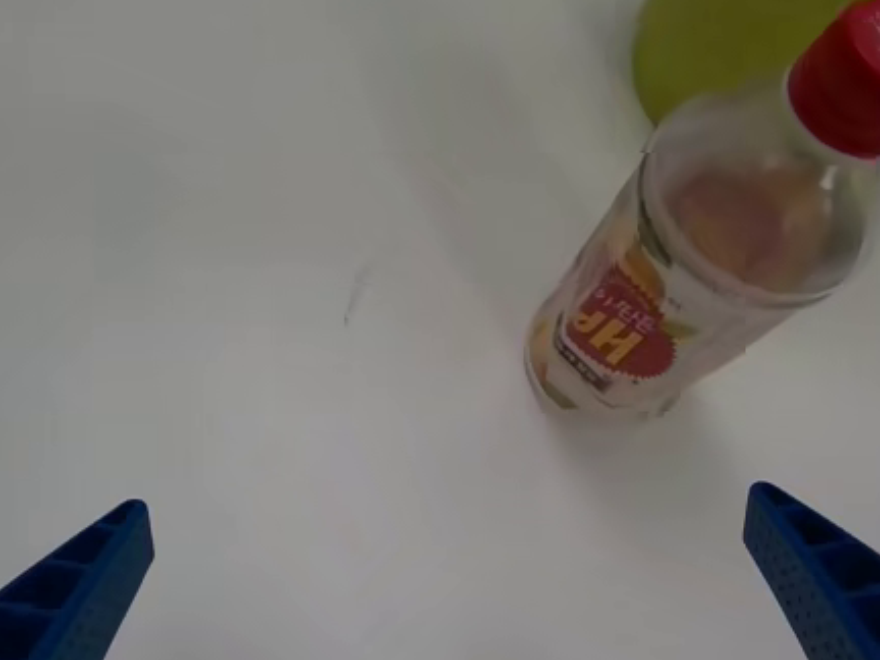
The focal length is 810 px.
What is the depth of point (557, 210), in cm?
38.3
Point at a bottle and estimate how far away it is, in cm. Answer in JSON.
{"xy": [726, 223], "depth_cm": 20.8}
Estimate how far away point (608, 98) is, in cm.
41.8
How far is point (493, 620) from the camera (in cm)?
29.7
